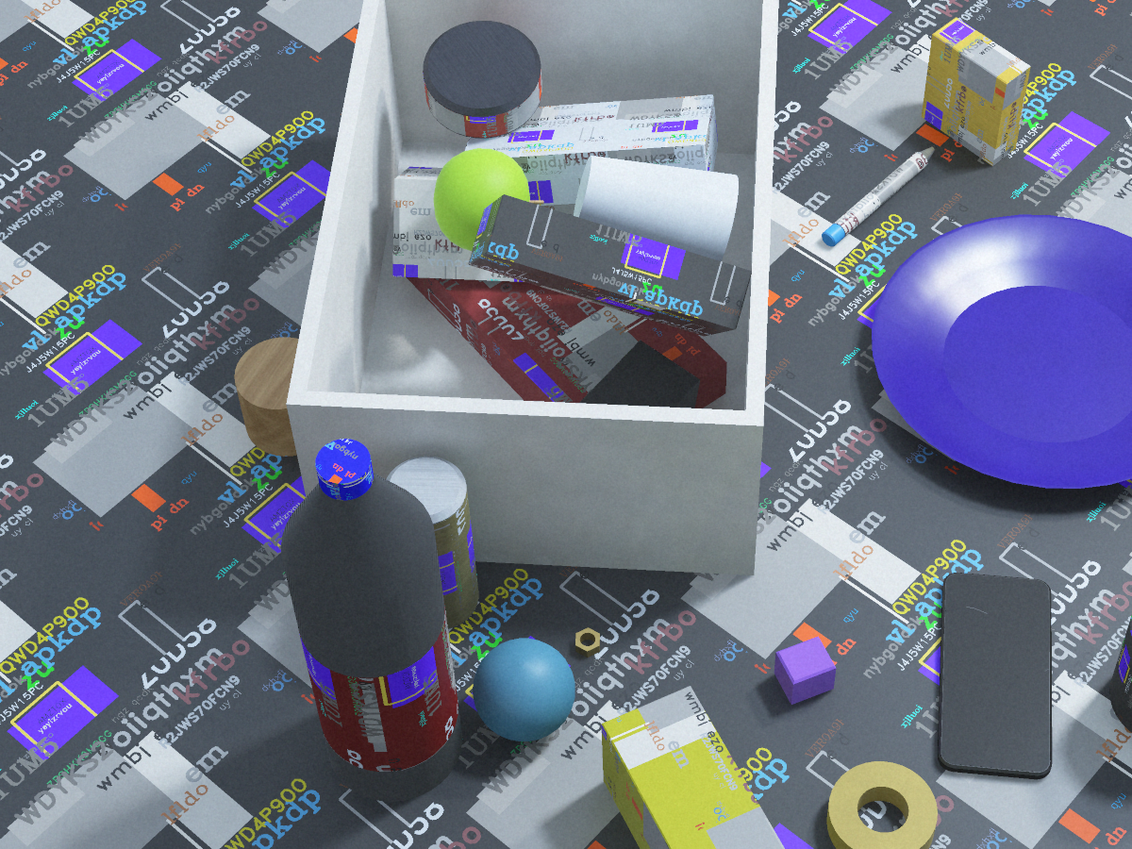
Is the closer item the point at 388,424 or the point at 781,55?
the point at 388,424

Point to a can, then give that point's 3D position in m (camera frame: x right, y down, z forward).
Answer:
(482, 79), at (-0.060, -0.246, 1.641)

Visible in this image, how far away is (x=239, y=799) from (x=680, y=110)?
0.581 metres

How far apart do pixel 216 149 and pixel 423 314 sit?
24.5cm

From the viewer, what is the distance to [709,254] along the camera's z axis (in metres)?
1.555

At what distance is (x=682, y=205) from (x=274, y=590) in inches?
14.99

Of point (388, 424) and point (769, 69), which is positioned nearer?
point (388, 424)

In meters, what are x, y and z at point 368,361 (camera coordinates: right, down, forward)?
(-0.145, -0.046, 1.680)

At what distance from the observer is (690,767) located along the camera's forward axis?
139.1cm

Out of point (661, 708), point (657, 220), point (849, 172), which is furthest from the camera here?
point (849, 172)

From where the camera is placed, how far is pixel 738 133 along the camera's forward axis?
5.821ft

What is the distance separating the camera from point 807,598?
1549 millimetres

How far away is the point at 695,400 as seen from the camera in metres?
1.594

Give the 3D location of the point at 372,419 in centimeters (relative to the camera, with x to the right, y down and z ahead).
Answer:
(-12.3, -0.3, 145.3)

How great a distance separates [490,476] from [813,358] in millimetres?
302

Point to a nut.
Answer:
[588,636]

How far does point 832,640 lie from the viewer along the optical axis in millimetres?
1529

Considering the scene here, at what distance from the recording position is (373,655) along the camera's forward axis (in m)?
1.324

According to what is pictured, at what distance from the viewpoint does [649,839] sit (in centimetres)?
140.4
